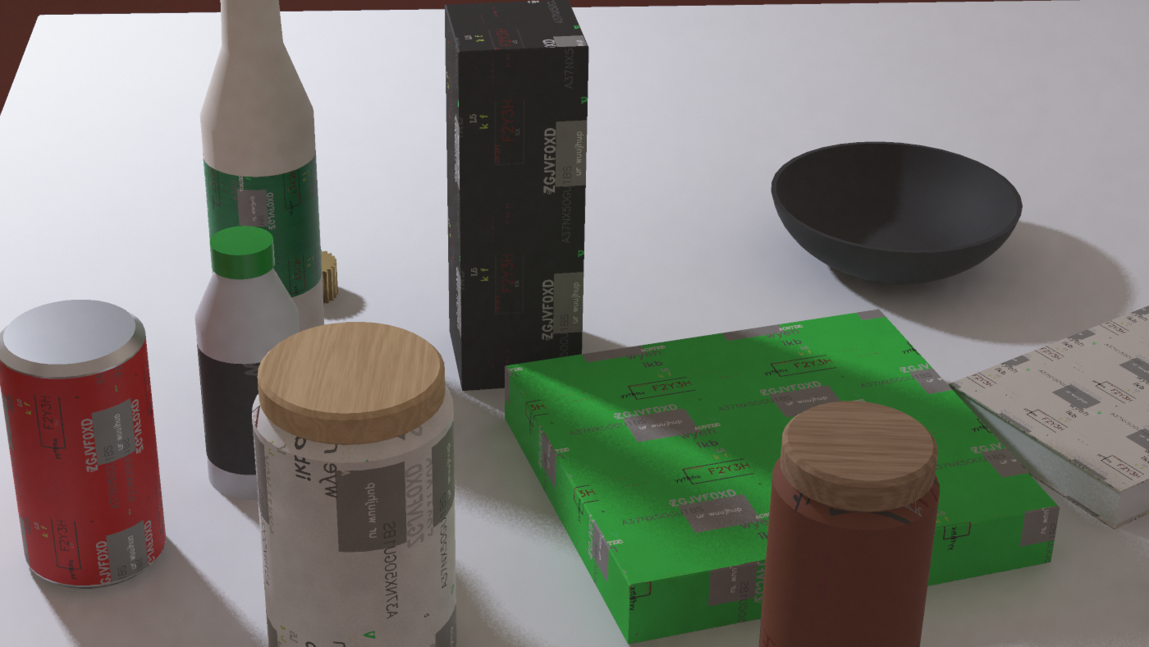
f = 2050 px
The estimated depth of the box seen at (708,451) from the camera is 100.2 cm.
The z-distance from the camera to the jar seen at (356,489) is 82.3 cm.
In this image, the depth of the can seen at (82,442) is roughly 90.9 cm.
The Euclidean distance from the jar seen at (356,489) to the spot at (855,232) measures 53.4 cm.
